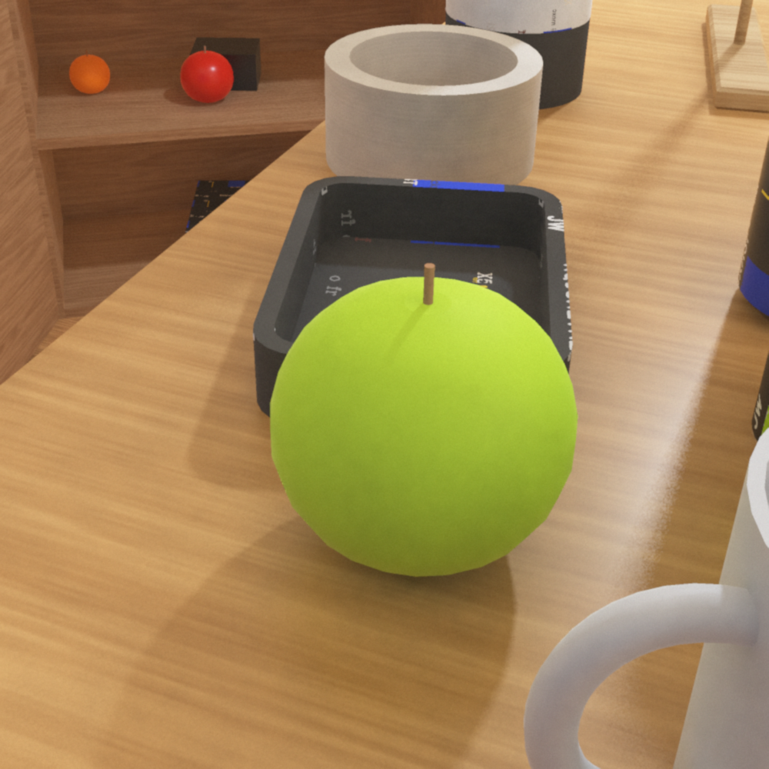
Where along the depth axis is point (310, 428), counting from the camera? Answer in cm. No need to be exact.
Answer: 27 cm
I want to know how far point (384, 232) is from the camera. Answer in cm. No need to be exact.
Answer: 46 cm
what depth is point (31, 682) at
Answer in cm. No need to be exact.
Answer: 27 cm
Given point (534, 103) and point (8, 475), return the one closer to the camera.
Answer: point (8, 475)
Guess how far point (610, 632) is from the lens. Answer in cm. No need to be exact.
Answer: 19 cm
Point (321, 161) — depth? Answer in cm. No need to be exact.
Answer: 53 cm
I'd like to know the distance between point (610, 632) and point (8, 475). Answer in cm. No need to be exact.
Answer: 21 cm
